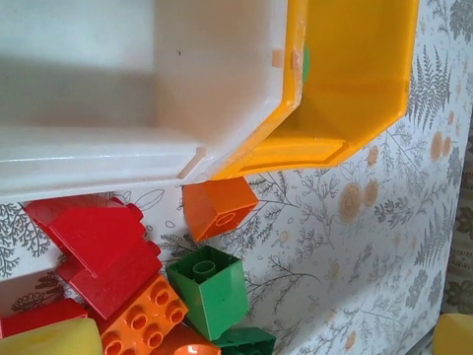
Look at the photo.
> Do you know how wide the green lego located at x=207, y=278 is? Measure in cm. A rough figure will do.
4
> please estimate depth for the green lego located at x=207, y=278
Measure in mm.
208
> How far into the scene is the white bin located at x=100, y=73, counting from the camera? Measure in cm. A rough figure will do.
17
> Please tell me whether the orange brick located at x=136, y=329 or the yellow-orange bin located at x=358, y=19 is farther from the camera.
yellow-orange bin
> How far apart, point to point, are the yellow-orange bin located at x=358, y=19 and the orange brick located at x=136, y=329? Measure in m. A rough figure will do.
0.23
